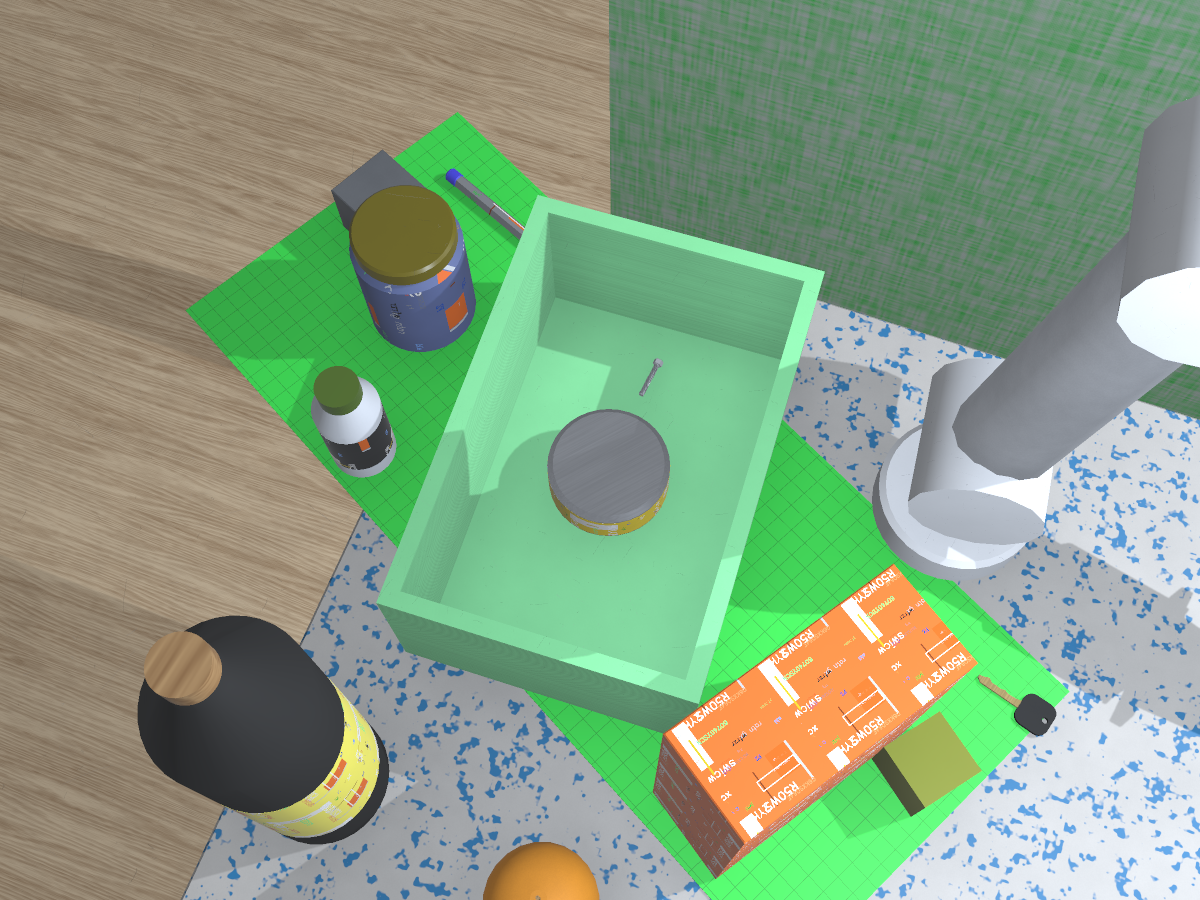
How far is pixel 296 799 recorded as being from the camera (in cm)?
70.7

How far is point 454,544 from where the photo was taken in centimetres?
90.3

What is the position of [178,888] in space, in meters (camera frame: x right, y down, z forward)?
(-0.540, 0.562, 1.699)

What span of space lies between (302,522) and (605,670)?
47.02 inches

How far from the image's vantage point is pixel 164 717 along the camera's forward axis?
2.013ft

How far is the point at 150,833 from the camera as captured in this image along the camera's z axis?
5.660ft

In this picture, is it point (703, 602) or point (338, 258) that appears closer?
point (703, 602)

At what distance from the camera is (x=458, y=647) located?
83.3 cm

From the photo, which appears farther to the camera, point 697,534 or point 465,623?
point 697,534

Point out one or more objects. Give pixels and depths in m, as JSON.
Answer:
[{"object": "bolt", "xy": [656, 365], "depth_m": 0.973}, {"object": "pencil", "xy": [485, 202], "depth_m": 1.026}]

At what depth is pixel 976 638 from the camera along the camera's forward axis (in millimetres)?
900

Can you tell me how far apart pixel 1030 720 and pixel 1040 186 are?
543mm

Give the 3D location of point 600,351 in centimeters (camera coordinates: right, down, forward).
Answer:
(0.0, -7.3, 98.4)

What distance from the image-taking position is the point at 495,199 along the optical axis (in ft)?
3.409

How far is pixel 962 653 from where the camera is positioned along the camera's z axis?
687 millimetres

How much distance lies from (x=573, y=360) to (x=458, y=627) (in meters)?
0.269

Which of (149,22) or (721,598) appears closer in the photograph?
(721,598)

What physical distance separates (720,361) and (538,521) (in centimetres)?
18.2
